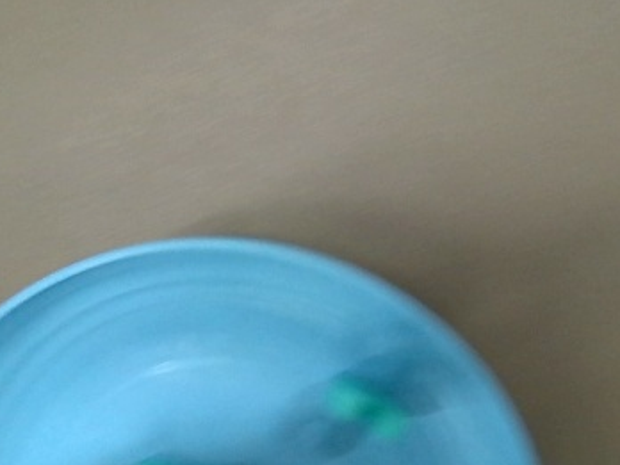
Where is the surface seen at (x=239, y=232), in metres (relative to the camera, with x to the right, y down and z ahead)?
(-0.022, 0.000, 0.216)

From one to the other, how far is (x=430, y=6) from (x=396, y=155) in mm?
46

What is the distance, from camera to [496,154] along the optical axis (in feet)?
0.712

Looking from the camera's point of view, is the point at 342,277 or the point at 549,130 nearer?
the point at 342,277

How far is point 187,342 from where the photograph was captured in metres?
0.210

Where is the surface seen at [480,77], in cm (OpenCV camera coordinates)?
(5.1, -4.7, 21.6)

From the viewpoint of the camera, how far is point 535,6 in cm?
21.6

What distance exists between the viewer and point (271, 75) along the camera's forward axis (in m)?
0.214

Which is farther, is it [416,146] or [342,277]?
[416,146]

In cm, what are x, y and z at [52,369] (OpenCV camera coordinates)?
(-8.0, 4.2, 20.6)

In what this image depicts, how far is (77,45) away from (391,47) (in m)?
0.096

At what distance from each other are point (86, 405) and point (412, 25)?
0.506 ft

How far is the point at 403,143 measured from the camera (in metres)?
0.216

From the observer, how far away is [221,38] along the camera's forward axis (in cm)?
21.3

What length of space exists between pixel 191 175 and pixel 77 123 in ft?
0.128

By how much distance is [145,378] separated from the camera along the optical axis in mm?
211

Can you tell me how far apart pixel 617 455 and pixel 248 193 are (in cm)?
14.4

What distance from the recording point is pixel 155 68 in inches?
8.36

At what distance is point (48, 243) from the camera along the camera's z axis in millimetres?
213

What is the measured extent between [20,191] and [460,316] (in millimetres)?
144
